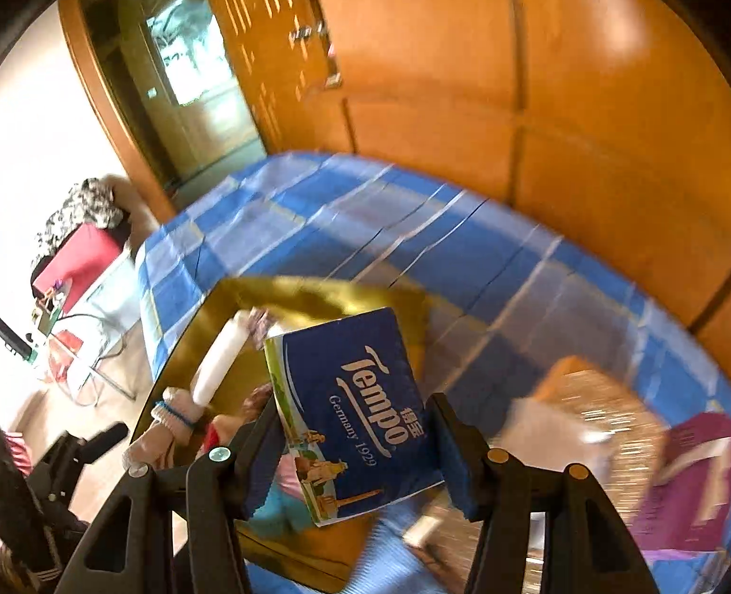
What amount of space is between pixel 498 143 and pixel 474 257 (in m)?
0.195

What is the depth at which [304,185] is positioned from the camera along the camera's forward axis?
583 mm

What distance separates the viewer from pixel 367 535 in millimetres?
184

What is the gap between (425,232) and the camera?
406 millimetres

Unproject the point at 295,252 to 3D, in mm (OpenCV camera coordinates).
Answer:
(-107, -70, 439)

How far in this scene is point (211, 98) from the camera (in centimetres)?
243.3

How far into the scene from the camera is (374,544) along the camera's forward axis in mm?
178

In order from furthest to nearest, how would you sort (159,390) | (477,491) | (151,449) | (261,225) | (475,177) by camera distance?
(261,225) → (475,177) → (159,390) → (151,449) → (477,491)

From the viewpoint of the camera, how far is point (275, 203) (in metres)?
0.558

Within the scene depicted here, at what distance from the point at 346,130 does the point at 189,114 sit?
3.103m

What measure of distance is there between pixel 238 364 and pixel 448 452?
0.295 metres

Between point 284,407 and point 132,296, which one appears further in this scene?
point 132,296

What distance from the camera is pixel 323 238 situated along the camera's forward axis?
0.444 m

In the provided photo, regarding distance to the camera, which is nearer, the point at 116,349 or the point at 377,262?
the point at 377,262

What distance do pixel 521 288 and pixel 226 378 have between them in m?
0.366

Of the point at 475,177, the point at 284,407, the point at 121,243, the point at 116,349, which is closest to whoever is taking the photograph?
the point at 284,407

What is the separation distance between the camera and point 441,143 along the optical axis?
45.4 cm

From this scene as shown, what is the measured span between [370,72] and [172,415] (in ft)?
2.039

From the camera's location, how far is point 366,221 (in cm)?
45.0

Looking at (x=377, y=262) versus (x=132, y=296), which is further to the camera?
(x=132, y=296)

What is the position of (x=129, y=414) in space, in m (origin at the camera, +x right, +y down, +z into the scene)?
(-1.030, 0.491, 0.888)

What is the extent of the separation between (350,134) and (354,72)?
16.7 centimetres

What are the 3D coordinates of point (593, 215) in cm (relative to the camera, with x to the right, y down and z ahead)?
(32.5, -12.3, 31.2)
